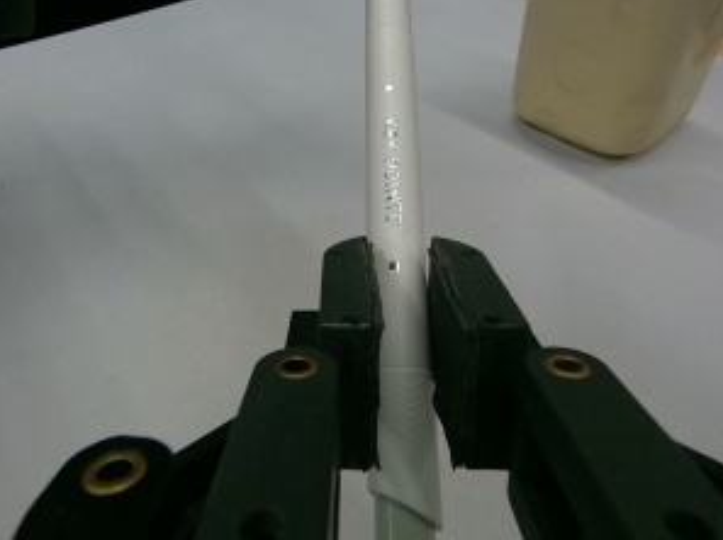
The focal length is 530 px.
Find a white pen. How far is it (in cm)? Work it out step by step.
Position in the image: (393, 139)
Opposite edges: (372, 252), (428, 249)
Size in the image = √((428 − 372)² + (252 − 249)²) = 56 px
Actual size ≈ 1.0 cm
Depth = focal length × actual size / size in the image = 530 × 1.0 / 56 = 9.5 cm
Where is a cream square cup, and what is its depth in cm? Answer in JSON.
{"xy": [629, 47], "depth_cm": 23.6}
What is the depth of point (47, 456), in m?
0.18
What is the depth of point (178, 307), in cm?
22.3
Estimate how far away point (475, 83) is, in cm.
35.3
